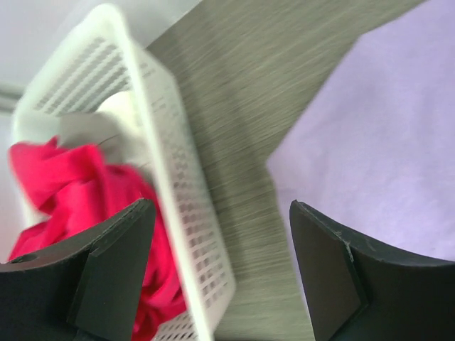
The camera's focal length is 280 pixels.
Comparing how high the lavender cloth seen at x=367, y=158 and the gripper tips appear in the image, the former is higher.
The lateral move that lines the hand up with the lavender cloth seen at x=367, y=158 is 12 cm right.
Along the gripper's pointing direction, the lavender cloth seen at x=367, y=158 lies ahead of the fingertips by 8 cm.
